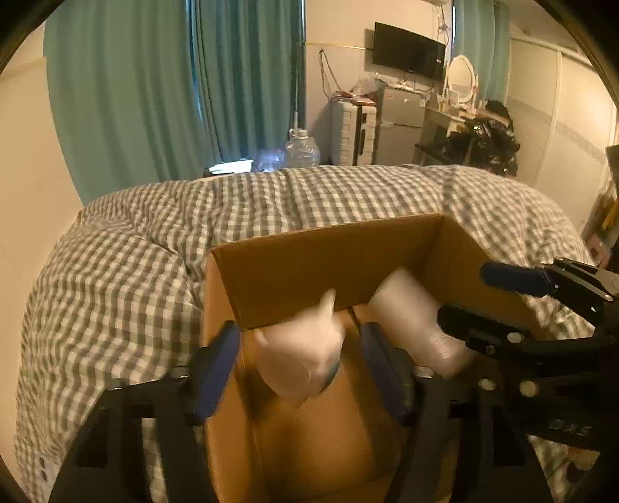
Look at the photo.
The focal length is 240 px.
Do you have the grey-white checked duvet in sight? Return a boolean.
true
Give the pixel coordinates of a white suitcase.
(352, 132)
